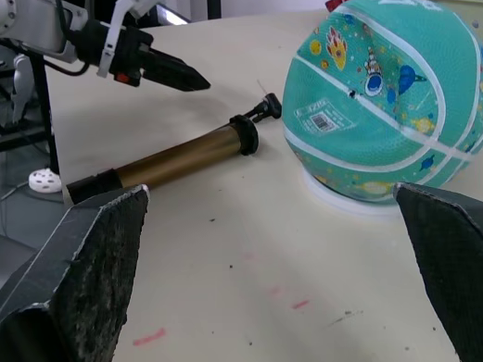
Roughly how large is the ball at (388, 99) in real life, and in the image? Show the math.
Real size ≈ 16.6 cm
Opposite edges: (317, 28), (459, 170)
Apparent size = √((459 − 317)² + (170 − 28)²) = 201 px
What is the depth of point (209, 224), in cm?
30.9
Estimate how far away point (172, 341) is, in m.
0.23
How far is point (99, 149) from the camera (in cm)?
40.8
